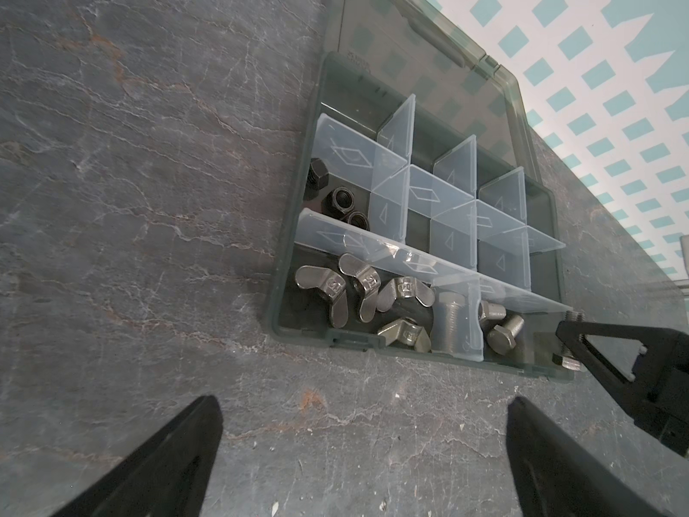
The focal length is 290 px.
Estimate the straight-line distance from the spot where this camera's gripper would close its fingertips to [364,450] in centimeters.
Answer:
14.7

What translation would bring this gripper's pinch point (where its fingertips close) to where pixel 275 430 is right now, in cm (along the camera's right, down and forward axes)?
(-4.8, 5.5, 9.7)

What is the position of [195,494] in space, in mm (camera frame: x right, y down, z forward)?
(-45, 67, 93)

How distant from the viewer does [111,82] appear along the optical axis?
0.189 meters

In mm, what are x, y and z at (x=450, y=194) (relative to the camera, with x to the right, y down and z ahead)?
(93, -52, 244)

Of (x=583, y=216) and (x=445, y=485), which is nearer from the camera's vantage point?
(x=445, y=485)

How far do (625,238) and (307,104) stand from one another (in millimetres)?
654

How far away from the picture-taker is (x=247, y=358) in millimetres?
193

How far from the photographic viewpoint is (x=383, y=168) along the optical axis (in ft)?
0.742

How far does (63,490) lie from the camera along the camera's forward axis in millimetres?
147

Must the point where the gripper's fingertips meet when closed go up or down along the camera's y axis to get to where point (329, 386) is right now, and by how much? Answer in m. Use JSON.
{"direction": "down", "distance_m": 0.039}

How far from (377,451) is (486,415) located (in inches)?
5.00

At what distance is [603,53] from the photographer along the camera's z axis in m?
0.366

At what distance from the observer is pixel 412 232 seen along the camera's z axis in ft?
0.917

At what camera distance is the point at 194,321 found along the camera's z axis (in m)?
0.184

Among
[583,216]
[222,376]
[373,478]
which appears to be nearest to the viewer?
[222,376]

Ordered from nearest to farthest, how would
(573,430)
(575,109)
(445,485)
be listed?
1. (445,485)
2. (573,430)
3. (575,109)

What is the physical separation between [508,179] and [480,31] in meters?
0.244

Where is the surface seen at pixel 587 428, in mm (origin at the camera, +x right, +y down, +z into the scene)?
(302, 197, 348)

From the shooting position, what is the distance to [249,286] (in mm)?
202

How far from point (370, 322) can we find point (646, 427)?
197 millimetres

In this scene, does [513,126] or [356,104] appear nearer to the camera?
[356,104]

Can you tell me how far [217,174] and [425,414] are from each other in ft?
0.795

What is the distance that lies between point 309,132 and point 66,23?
16.1 centimetres

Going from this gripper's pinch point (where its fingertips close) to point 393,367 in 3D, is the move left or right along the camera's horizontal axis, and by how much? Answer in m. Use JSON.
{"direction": "right", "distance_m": 0.037}

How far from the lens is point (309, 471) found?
196 millimetres
